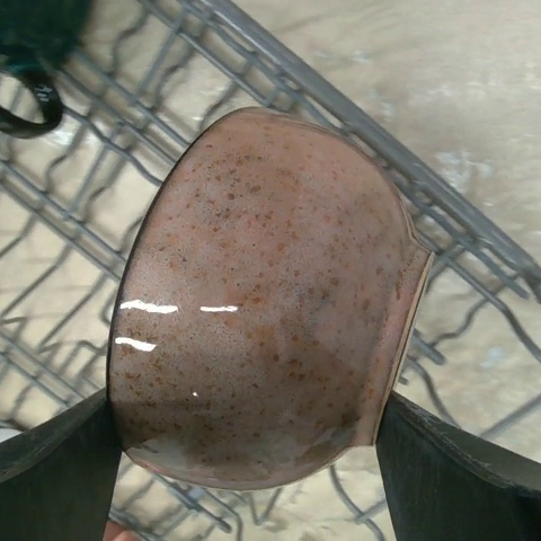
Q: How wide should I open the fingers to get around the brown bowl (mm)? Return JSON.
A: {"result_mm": 72}
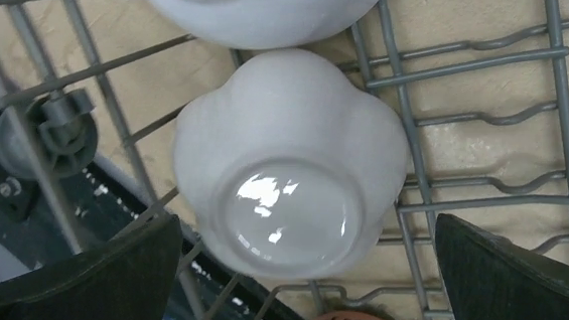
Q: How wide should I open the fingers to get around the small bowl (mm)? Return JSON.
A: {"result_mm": 89}
